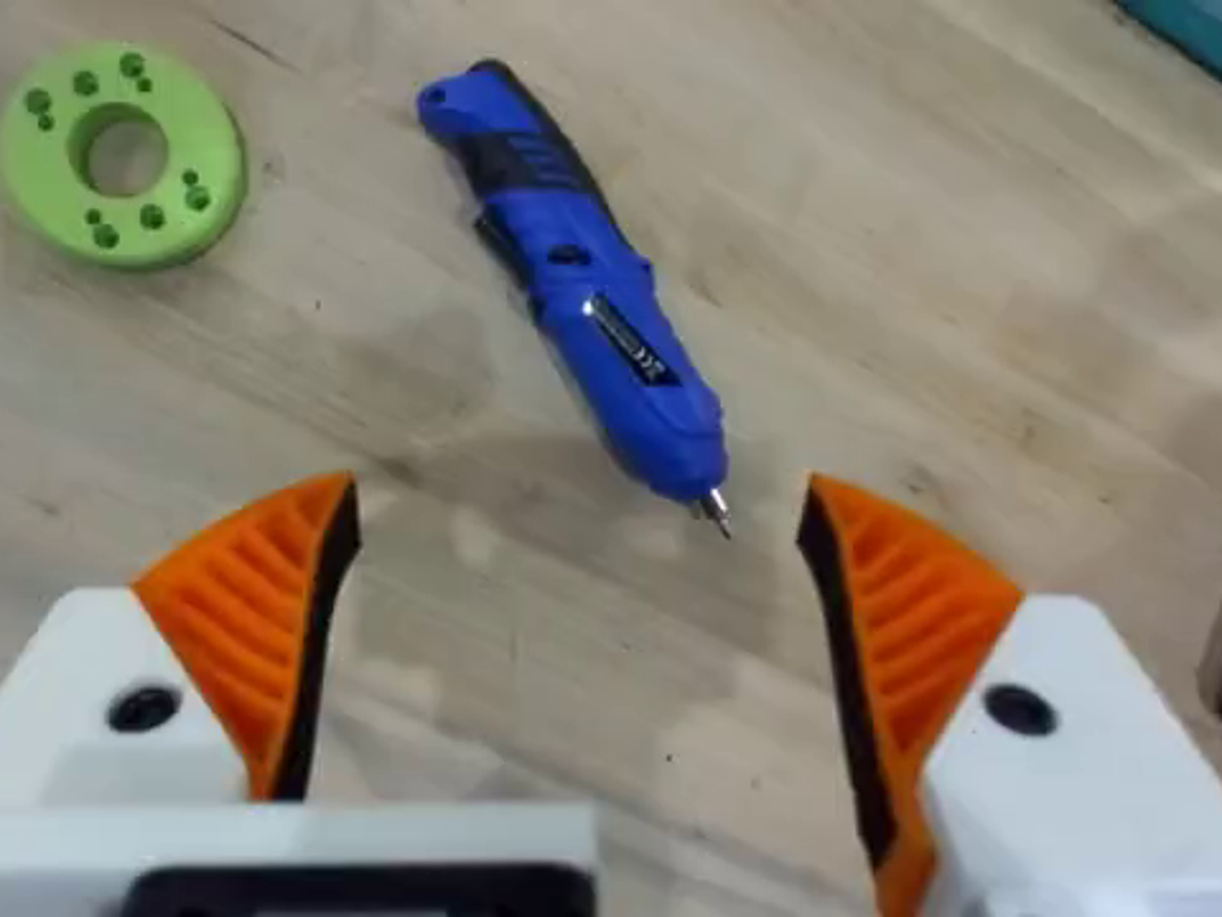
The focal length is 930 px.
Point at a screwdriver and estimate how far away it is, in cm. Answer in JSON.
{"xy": [551, 230], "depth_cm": 39.0}
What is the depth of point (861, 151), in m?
0.457
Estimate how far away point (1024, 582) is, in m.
0.475
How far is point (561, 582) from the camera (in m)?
0.430
